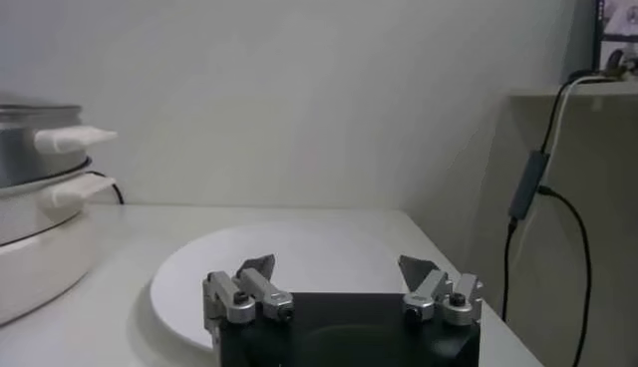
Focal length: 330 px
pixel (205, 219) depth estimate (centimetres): 65
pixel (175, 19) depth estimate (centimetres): 62
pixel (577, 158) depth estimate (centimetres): 67
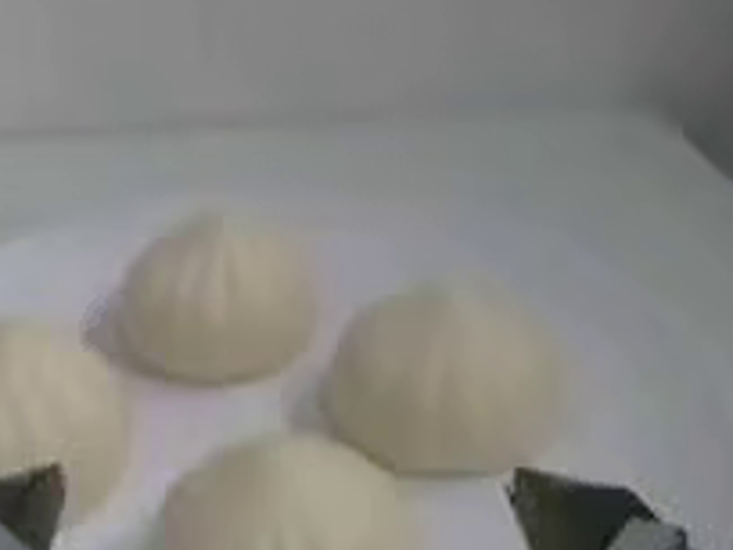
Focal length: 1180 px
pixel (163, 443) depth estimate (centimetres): 42
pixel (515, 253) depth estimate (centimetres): 53
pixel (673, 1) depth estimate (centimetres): 67
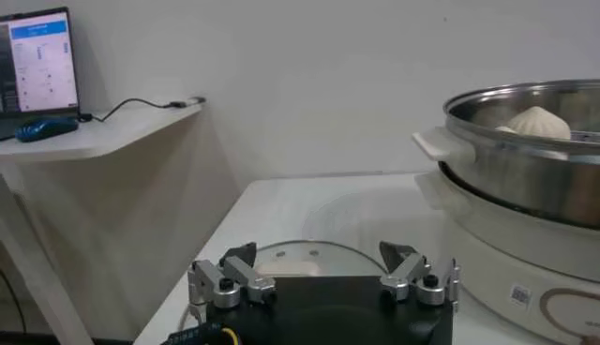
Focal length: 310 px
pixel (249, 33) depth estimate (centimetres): 67
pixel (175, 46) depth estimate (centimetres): 71
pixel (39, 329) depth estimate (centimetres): 129
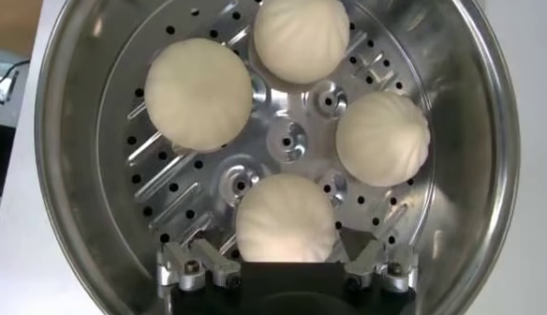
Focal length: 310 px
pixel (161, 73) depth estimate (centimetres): 20
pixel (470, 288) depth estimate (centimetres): 19
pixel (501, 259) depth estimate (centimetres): 46
